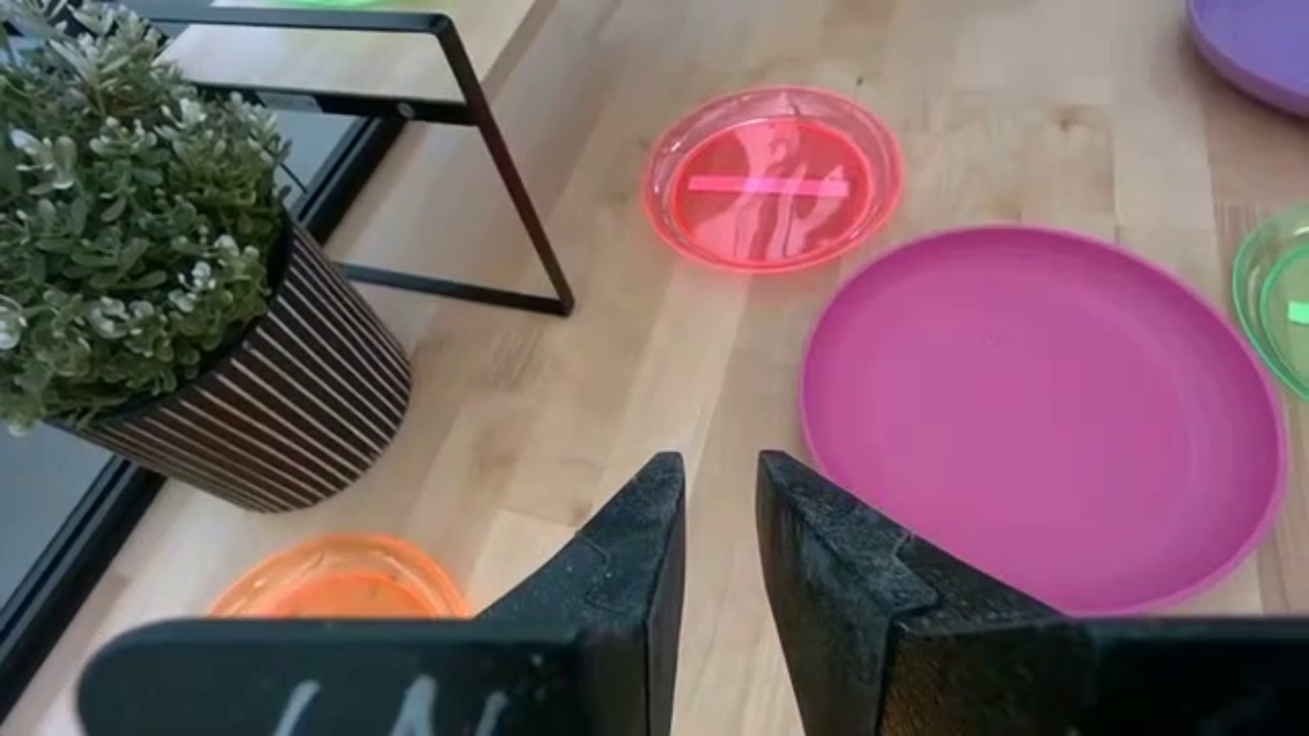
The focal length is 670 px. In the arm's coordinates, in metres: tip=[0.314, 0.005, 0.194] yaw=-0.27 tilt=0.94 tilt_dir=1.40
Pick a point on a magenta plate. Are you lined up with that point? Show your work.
Magenta plate: pixel (1023, 409)
Going straight down, the gripper lands at: (750, 682)
Offset right in the picture: about 0.135 m
Offset up in the picture: about 0.111 m
Picture right, in the arm's axes = (cos(yaw), sin(yaw)) = (cos(-0.27), sin(-0.27)) = (0.964, -0.267)
Picture up, in the arm's axes = (-sin(yaw), cos(yaw)) = (0.267, 0.964)
Move = offset right * picture right + offset up * picture up = 0.135 * (0.964, -0.267) + 0.111 * (0.267, 0.964) = (0.160, 0.071) m
New position = tip + move = (0.314, 0.005) + (0.160, 0.071) = (0.474, 0.076) m
Distance to move = sqrt(0.160^2 + 0.071^2) = 0.175 m
Lined up (within 0.02 m)? 0.175 >= 0.02, so no
